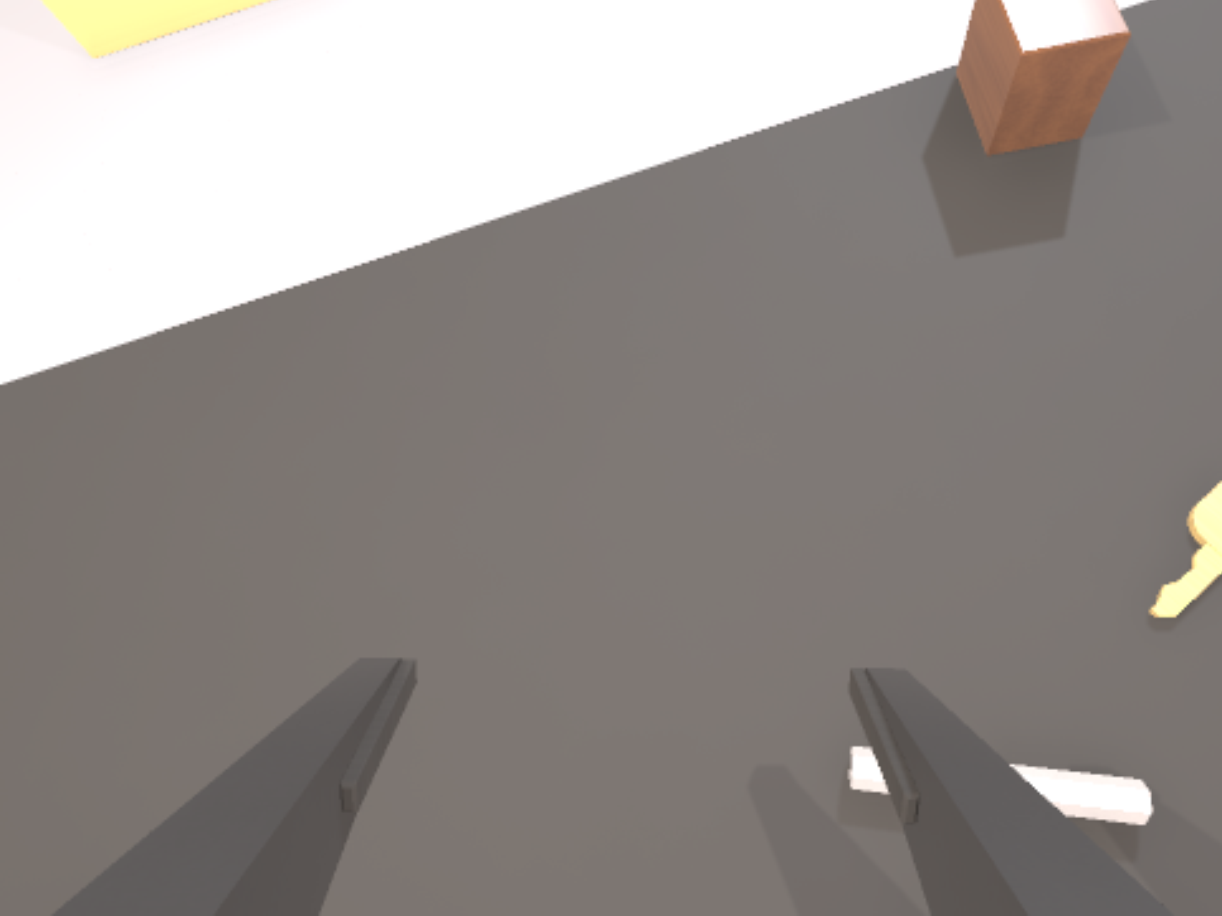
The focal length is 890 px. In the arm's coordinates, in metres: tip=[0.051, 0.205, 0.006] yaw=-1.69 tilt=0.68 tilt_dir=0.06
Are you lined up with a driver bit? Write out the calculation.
Driver bit: at (1056, 783)
Where the gripper would land if lowered straight down: (687, 728)
Gap right in the picture ≈ 0.086 m
Gap up in the picture ≈ -0.011 m
Picture right, in the arm's axes = (cos(yaw), sin(yaw)) = (cos(-1.69), sin(-1.69)) = (-0.119, -0.993)
Picture up, in the arm's axes = (-sin(yaw), cos(yaw)) = (0.993, -0.119)
Move = gap right × picture right + gap up × picture up = 0.086 × (-0.119, -0.993) + (-0.011) × (0.993, -0.119) = (-0.021, -0.084) m
Target = tip + move = (0.051, 0.205) + (-0.021, -0.084) = (0.030, 0.121) m
Distance to move = √((-0.021)² + (-0.084)²) = 0.087 m
Lined up (within 0.02 m)? 0.087 ≥ 0.02, so no
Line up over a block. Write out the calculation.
Block: at (1041, 49)
Where the gripper would land if lowered straight down: (687, 728)
Gap right in the picture ≈ 0.100 m
Gap up in the picture ≈ 0.175 m
Picture right, in the arm's axes = (cos(yaw), sin(yaw)) = (cos(-1.69), sin(-1.69)) = (-0.119, -0.993)
Picture up, in the arm's axes = (-sin(yaw), cos(yaw)) = (0.993, -0.119)
Move = gap right × picture right + gap up × picture up = 0.100 × (-0.119, -0.993) + 0.175 × (0.993, -0.119) = (0.162, -0.120) m
Target = tip + move = (0.051, 0.205) + (0.162, -0.120) = (0.213, 0.085) m
Distance to move = √(0.162² + (-0.120)²) = 0.202 m
Lined up before moving (within 0.02 m)? 0.202 ≥ 0.02, so no
